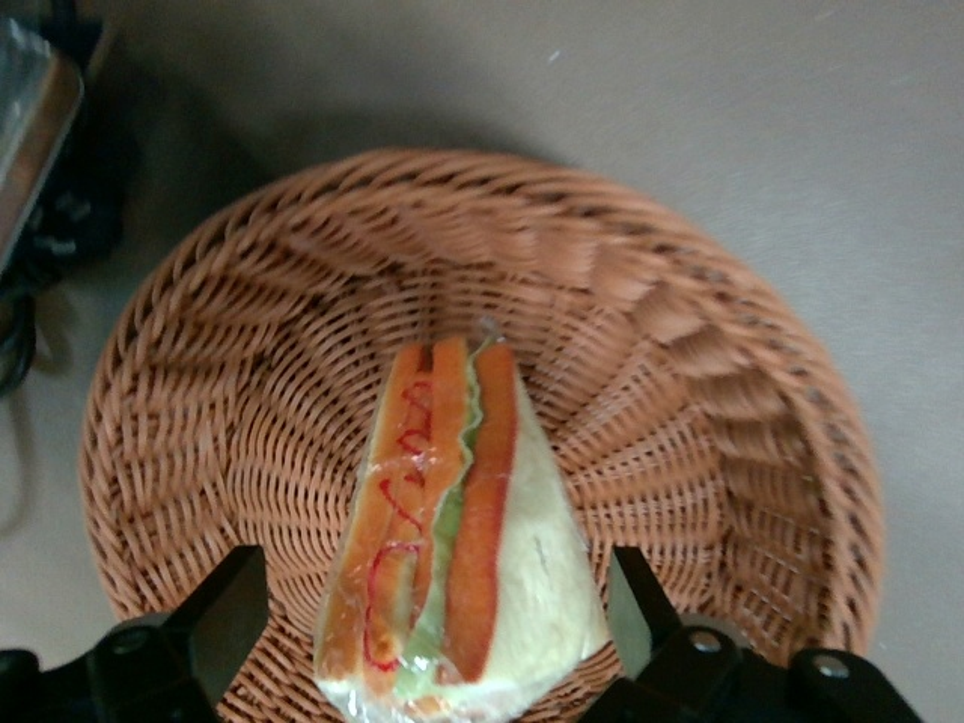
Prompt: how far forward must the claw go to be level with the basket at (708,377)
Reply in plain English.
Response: In the gripper's forward direction, the gap from the tips to the basket at (708,377) measures 50mm.

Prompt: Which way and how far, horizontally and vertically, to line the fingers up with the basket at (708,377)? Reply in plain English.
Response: Centering the claw on the basket at (708,377) means moving it 91mm to the right and 42mm up.

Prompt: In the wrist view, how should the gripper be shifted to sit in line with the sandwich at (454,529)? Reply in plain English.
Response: For the TCP to aim directly at the sandwich at (454,529), the required in-plane correction is 4mm to the right and 14mm up.

